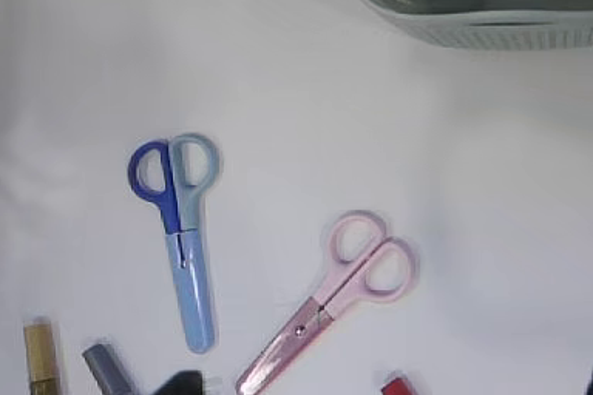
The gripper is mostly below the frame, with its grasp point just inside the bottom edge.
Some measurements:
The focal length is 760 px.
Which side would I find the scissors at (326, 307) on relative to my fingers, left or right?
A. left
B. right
A
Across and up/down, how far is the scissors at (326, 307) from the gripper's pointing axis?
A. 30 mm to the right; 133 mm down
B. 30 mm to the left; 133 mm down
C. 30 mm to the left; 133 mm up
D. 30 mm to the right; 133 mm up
B
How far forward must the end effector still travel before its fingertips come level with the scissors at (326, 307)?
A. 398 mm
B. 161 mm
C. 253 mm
C
